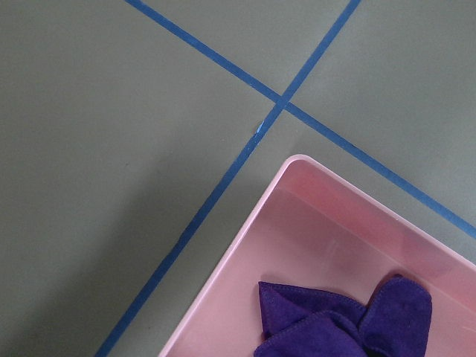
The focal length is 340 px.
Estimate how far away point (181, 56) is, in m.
0.38
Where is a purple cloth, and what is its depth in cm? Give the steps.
Position in the image: (308, 323)
Edges: (262, 316), (430, 316)
Size in pixels = 430 - 262 = 168 px
Physical size ≈ 16.9 cm
Distance from the camera = focal length · physical size / size in pixels = 340 · 16.9 / 168 = 34.2 cm
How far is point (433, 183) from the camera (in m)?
0.37
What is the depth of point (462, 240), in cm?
36.5
